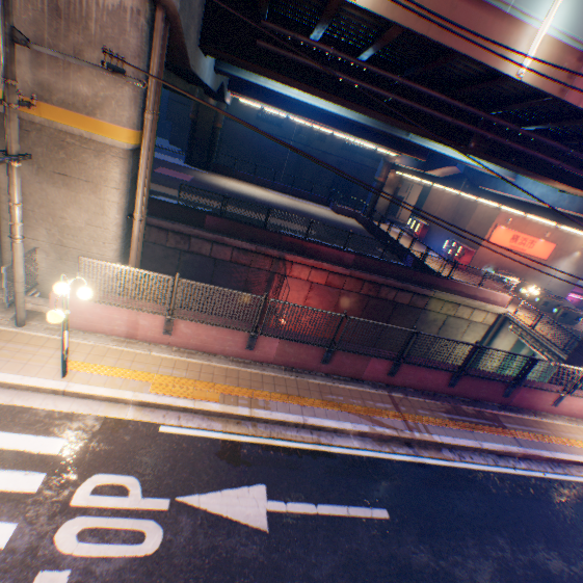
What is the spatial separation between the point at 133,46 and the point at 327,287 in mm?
15644

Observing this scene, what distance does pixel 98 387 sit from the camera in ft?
24.3

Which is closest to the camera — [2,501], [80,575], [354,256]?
[80,575]

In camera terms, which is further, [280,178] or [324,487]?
[280,178]

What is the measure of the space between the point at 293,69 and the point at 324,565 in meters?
13.8

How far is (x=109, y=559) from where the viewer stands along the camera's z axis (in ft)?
16.1

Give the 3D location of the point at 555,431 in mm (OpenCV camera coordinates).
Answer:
(9252, 4936, 11608)

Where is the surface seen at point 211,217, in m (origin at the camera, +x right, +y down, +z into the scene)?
(-4.45, -4.06, 18.52)

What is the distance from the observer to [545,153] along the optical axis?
45.7ft

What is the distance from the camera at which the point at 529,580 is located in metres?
6.66

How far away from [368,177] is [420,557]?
50773 millimetres

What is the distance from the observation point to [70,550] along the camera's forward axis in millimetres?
4869

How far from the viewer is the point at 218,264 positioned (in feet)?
64.2

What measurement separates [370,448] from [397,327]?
3.40 metres

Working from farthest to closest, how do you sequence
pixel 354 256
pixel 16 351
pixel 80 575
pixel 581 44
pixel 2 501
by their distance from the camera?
pixel 354 256
pixel 581 44
pixel 16 351
pixel 2 501
pixel 80 575

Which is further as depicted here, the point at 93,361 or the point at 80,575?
the point at 93,361

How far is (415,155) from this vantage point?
96.9ft

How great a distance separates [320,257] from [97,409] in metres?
15.2

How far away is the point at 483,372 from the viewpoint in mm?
11700

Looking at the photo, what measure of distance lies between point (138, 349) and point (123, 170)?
4.70 metres

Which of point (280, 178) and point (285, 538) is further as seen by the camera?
point (280, 178)

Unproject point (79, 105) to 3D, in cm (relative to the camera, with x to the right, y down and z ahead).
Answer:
(-496, -434, 786)

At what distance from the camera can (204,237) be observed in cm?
1858
